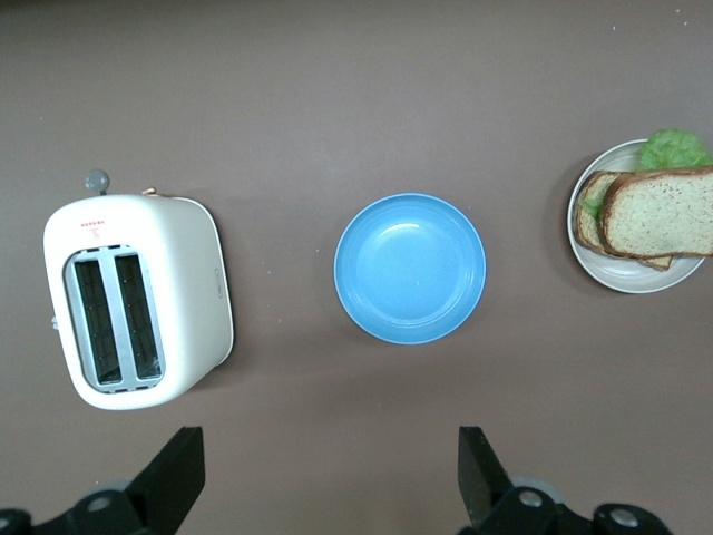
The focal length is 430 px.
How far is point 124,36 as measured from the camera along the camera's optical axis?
1.813 ft

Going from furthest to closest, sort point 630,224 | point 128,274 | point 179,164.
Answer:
point 179,164 > point 630,224 > point 128,274

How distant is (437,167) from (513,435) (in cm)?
38.8

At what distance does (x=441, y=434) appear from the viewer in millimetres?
609

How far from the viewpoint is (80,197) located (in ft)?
1.890

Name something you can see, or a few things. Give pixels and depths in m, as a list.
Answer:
- beige plate [624, 274]: 0.577 m
- round blue plate [411, 268]: 0.577 m

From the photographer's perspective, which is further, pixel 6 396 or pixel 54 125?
pixel 6 396

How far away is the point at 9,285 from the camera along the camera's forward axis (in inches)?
23.19

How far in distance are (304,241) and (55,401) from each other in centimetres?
42.3

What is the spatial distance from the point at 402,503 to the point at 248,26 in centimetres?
68.5

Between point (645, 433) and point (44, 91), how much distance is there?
0.943 meters

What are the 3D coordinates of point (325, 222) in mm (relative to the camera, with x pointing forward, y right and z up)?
(578, -46, 66)

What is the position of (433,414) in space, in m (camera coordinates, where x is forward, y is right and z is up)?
(0.606, 0.104, -0.199)

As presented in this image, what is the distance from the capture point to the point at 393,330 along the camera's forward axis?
22.81 inches

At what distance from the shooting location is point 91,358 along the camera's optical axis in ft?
1.409

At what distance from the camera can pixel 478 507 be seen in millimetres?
122

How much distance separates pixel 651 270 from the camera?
57.4 centimetres

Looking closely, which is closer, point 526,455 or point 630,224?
point 630,224
